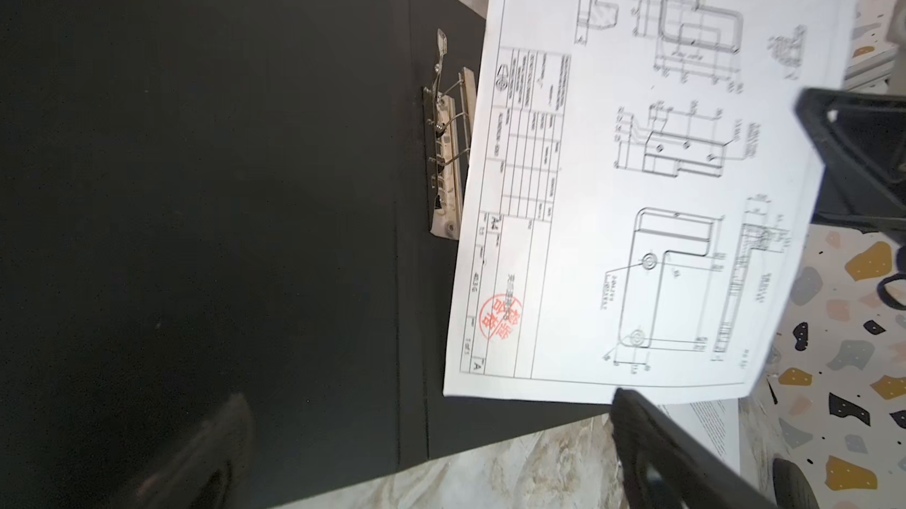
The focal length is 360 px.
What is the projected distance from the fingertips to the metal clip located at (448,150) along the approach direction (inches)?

Around 6.5 in

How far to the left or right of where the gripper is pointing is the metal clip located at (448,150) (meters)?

Right by 0.013 m

